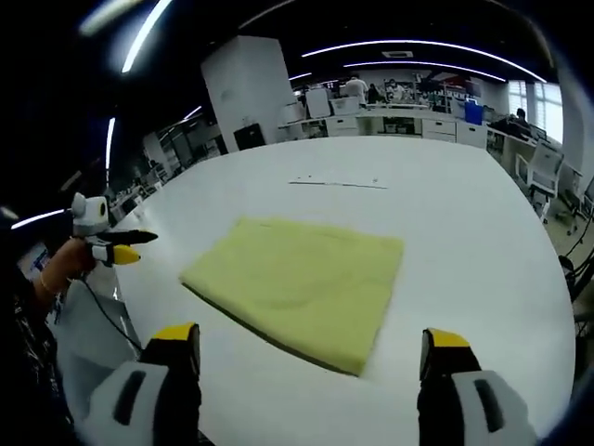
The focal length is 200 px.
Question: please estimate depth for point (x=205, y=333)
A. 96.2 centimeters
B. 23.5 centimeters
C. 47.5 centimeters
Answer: B

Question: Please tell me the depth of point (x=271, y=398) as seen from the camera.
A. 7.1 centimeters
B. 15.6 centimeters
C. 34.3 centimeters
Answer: B

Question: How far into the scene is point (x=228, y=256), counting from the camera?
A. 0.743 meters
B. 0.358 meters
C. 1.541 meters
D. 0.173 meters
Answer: B

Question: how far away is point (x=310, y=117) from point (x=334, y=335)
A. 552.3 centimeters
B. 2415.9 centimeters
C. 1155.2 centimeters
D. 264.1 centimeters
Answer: D

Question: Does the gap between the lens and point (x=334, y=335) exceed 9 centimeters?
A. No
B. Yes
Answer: B

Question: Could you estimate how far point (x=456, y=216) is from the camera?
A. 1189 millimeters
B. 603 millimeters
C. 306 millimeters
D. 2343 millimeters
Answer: C

